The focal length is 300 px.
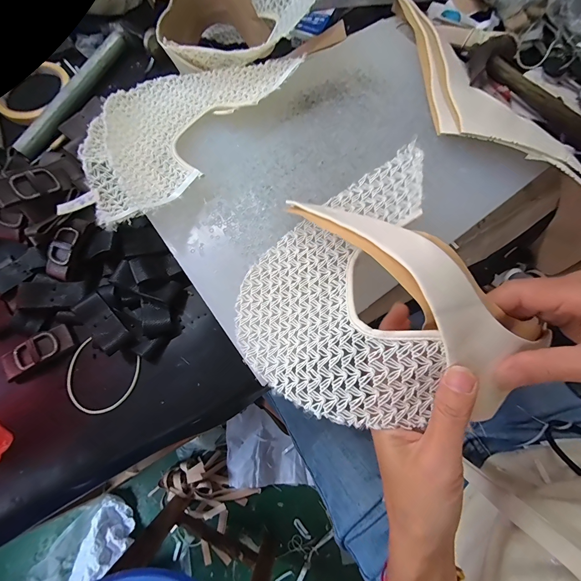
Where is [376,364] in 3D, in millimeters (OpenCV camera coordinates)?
(53, 45, 184)

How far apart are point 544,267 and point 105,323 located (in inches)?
18.77

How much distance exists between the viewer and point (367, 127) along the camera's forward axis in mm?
312

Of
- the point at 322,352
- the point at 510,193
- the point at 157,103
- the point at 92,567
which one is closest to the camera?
the point at 322,352

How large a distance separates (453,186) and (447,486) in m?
0.26

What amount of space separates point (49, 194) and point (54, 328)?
0.13m

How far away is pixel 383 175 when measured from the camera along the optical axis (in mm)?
241

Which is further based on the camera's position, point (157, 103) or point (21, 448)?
point (157, 103)

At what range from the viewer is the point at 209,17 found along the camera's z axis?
1.303ft

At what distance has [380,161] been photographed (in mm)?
298

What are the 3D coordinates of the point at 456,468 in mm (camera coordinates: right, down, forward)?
(89, 96, 160)

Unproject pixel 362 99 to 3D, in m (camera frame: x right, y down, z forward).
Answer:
(0.078, -0.207, 0.322)

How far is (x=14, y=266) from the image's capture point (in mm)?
302

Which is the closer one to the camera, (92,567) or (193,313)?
(193,313)

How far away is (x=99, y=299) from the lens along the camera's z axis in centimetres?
27.9

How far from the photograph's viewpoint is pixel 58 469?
0.26m

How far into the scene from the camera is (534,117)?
13.67 inches

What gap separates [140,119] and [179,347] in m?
0.24

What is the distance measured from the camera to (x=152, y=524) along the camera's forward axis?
28.51 inches

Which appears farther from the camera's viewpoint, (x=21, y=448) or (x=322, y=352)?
(x=21, y=448)

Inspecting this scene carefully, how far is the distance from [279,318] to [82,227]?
0.730 feet

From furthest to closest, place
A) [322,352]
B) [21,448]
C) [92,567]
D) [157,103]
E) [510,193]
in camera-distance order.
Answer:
[92,567] > [157,103] > [510,193] > [21,448] > [322,352]

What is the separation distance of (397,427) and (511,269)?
0.27 metres
